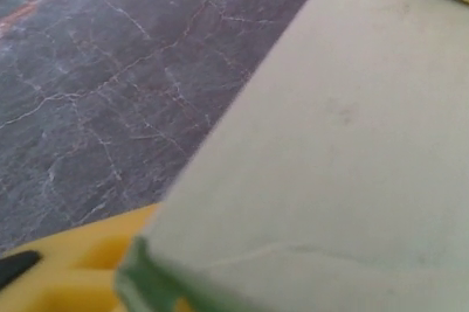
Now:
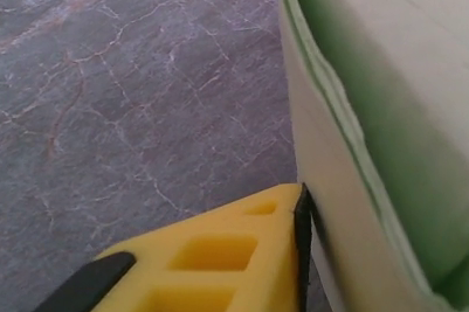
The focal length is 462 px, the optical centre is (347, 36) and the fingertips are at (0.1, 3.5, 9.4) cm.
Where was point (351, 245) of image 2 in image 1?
out of view
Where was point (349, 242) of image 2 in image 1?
out of view
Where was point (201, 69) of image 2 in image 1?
[86, 193]
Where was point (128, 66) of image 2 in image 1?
out of view
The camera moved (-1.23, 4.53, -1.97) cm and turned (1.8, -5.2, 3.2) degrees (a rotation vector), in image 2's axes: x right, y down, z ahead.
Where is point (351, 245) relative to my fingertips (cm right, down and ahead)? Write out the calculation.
Same point in image 1: out of view, so can't triangulate
Depth by eye ≈ 7.6 cm
Right of the camera = (x − centre x) × depth / focal length = (351 − 347) × 7.6 / 462 = 0.1 cm
Down from the camera = (y − centre y) × depth / focal length = (245 − 36) × 7.6 / 462 = 3.4 cm
Offset = (right, down, depth) − fingertips = (0.1, 3.4, 7.6) − (0.1, 3.5, 9.4) = (0.0, -0.1, -1.8) cm
Between the fingers? yes
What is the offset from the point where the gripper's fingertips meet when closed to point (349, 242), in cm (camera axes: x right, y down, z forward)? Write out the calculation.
Same point in image 1: out of view, so can't triangulate
Depth by eye ≈ 7.6 cm
Right of the camera = (x − centre x) × depth / focal length = (349 − 347) × 7.6 / 462 = 0.0 cm
Down from the camera = (y − centre y) × depth / focal length = (242 − 36) × 7.6 / 462 = 3.4 cm
Offset = (right, down, depth) − fingertips = (0.0, 3.4, 7.6) − (0.1, 3.5, 9.4) = (-0.1, -0.1, -1.8) cm
Between the fingers? yes
